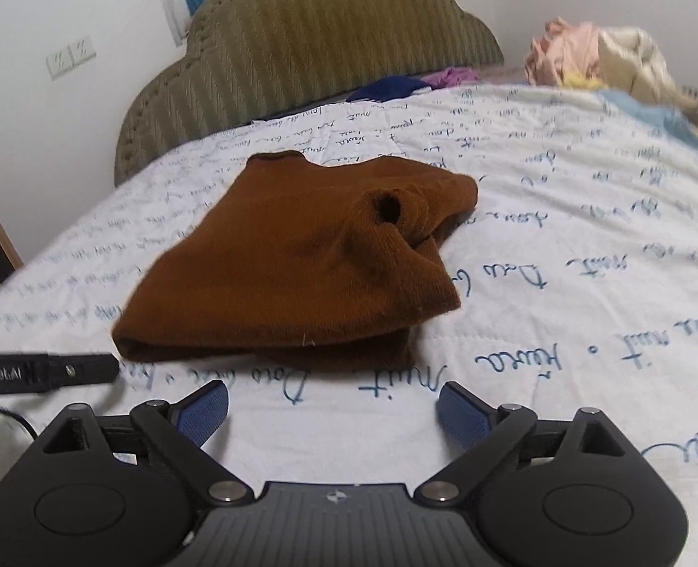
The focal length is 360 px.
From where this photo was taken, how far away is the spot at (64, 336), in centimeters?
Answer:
26.3 cm or so.
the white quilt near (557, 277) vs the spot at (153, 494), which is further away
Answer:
The white quilt near (557, 277) is further.
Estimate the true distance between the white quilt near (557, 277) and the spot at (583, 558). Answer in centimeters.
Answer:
Estimated: 18.2 cm.
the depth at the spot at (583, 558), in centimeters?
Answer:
3.3 cm, roughly.
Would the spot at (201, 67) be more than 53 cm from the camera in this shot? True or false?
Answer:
True
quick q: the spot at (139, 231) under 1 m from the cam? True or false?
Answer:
True
